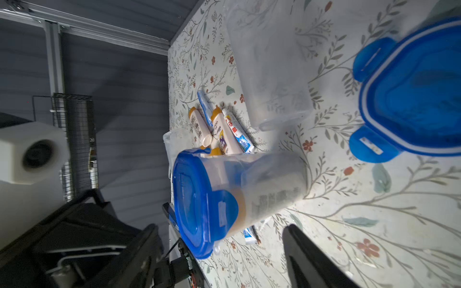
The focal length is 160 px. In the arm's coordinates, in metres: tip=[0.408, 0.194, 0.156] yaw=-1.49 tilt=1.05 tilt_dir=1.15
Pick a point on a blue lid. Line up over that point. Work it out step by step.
Blue lid: at (205, 208)
Going straight down, the gripper lands at: (337, 189)
Gap right in the image ≈ -0.030 m
Gap up in the image ≈ 0.002 m
Image right, in the arm's axes = (cos(yaw), sin(yaw)) = (cos(-1.49), sin(-1.49)) = (0.081, -0.997)
Image up, in the arm's axes = (-sin(yaw), cos(yaw)) = (0.997, 0.081)
Move = gap right · image right + gap up · image up = -0.030 · (0.081, -0.997) + 0.002 · (0.997, 0.081) = (0.000, 0.030) m
Goal = tip + move = (0.408, 0.194) + (0.000, 0.030) = (0.408, 0.224) m
Distance to move = √(0.000² + 0.030²) = 0.030 m
Lined up before the move (within 0.02 m)? 0.030 ≥ 0.02, so no
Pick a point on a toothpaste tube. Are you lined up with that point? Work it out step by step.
Toothpaste tube: at (242, 138)
Going straight down, the gripper lands at: (337, 189)
Gap right in the image ≈ -0.147 m
Gap up in the image ≈ 0.049 m
Image right, in the arm's axes = (cos(yaw), sin(yaw)) = (cos(-1.49), sin(-1.49)) = (0.081, -0.997)
Image up, in the arm's axes = (-sin(yaw), cos(yaw)) = (0.997, 0.081)
Move = gap right · image right + gap up · image up = -0.147 · (0.081, -0.997) + 0.049 · (0.997, 0.081) = (0.037, 0.151) m
Goal = tip + move = (0.408, 0.194) + (0.037, 0.151) = (0.445, 0.345) m
Distance to move = √(0.037² + 0.151²) = 0.155 m
Lined up (within 0.02 m)? 0.155 ≥ 0.02, so no
